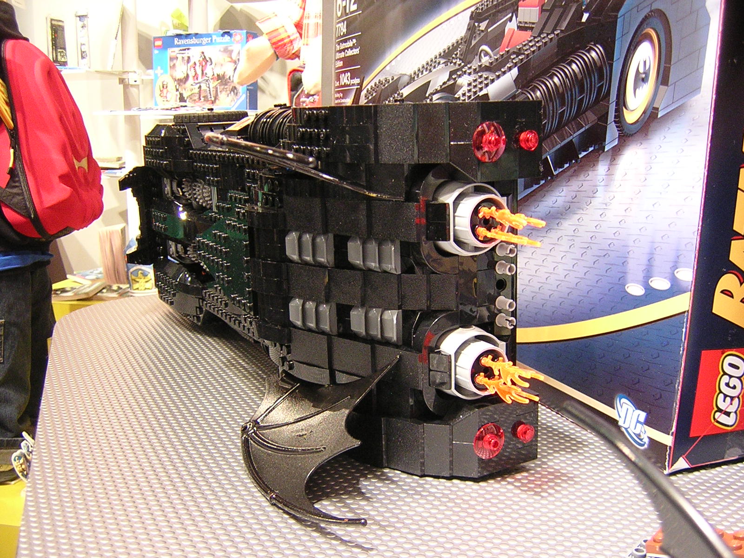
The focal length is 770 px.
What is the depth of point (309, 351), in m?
0.364
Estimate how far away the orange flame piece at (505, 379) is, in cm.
31.7
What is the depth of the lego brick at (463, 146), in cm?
31.4
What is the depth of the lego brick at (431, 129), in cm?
31.6
